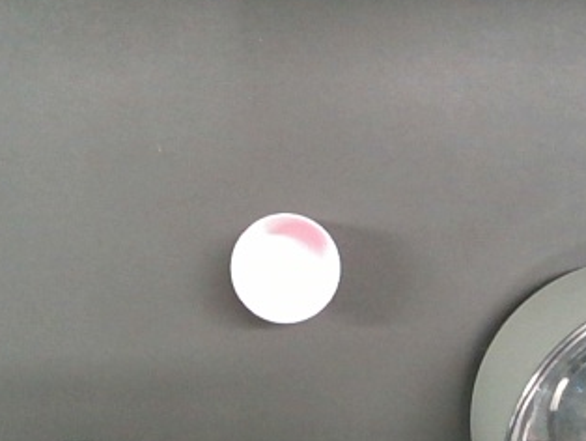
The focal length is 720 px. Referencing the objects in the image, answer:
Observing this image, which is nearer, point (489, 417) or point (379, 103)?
point (489, 417)

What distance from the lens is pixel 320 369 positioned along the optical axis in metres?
0.59

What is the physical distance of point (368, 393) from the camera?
1.937 ft

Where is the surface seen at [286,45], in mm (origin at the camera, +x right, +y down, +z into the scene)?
(-4, -138, 572)

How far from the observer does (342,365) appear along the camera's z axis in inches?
23.23

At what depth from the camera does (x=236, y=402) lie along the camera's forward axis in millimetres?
599

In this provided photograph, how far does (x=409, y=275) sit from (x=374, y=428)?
0.13 m

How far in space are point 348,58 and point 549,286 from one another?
237 millimetres

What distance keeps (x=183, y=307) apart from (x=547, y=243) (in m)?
0.30

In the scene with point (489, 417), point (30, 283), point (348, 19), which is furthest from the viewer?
point (30, 283)

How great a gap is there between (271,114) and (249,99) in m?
0.02

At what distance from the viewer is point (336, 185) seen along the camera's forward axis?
578 mm

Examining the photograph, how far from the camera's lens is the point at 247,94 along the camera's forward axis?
578mm

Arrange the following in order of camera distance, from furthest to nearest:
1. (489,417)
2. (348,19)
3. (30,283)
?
(30,283) → (348,19) → (489,417)

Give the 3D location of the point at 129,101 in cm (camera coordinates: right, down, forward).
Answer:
(-12.9, -9.5, 58.5)

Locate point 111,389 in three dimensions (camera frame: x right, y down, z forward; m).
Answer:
(-0.149, 0.139, 0.606)

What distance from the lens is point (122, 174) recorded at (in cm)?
59.0

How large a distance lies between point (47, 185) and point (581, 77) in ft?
1.43

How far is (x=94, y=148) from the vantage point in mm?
590

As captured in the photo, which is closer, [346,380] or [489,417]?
[489,417]

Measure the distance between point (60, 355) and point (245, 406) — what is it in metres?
0.16

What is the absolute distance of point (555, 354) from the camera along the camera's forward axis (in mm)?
453
